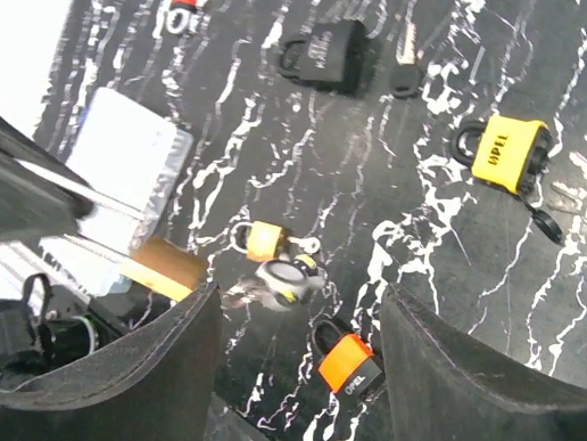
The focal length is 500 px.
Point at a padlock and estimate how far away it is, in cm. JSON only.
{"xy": [320, 58], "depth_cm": 42.2}
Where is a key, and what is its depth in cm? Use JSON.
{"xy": [406, 74], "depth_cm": 40.3}
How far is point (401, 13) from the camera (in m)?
0.416
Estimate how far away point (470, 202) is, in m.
0.368
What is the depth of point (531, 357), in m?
0.335
